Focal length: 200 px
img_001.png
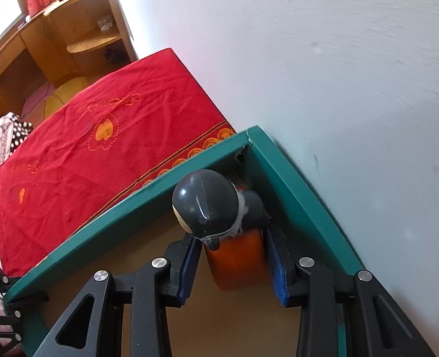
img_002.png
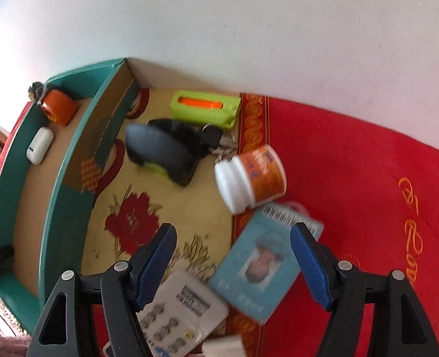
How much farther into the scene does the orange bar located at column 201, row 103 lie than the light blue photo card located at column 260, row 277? 2.2 in.
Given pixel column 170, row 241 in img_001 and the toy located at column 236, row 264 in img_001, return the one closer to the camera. The toy located at column 236, row 264 in img_001.
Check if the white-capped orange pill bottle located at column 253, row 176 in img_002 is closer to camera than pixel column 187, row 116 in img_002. Yes.
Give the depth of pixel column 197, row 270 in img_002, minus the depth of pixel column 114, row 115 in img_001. -1.6 in.
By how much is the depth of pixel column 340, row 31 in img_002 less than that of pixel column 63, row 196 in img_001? 2.2 in.
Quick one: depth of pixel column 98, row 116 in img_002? 6.7 in.
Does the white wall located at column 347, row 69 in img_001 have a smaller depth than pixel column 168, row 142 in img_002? Yes.
